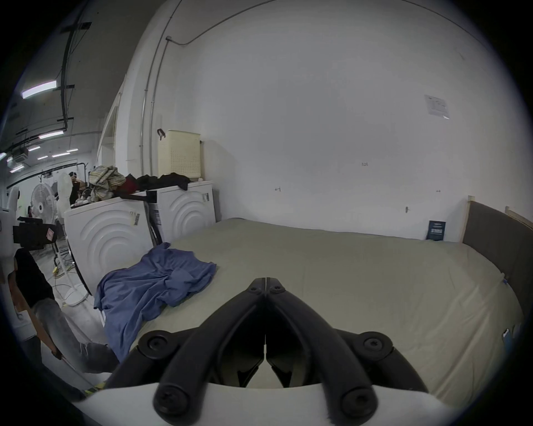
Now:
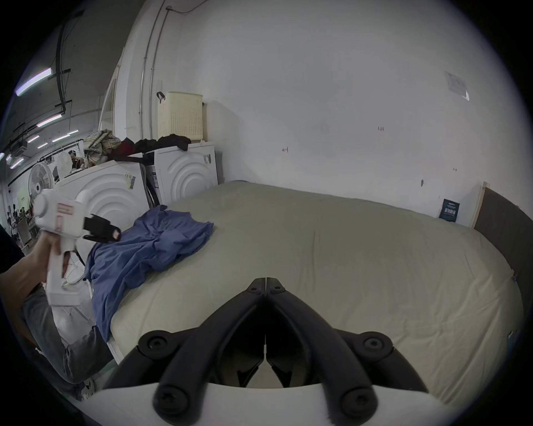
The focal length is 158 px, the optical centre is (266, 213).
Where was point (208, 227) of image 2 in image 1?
[212, 267]
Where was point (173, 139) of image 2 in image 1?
[174, 178]
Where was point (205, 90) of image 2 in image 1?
[202, 126]
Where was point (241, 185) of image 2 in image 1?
[237, 223]
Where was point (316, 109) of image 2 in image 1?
[305, 150]
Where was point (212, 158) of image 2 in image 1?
[210, 196]
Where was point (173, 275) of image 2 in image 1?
[185, 310]
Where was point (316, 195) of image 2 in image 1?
[307, 231]
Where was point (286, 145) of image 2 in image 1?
[278, 184]
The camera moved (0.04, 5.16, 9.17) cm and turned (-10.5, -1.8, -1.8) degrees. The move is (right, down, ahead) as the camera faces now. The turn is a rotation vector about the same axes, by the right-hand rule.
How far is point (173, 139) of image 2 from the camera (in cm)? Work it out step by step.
Same point in image 1: (174, 178)
Lens distortion: too large to triangulate
Estimated depth ≈ 92.2 cm
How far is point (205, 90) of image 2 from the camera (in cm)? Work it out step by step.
Same point in image 1: (202, 126)
Lens distortion: too large to triangulate
Estimated depth ≈ 119.0 cm
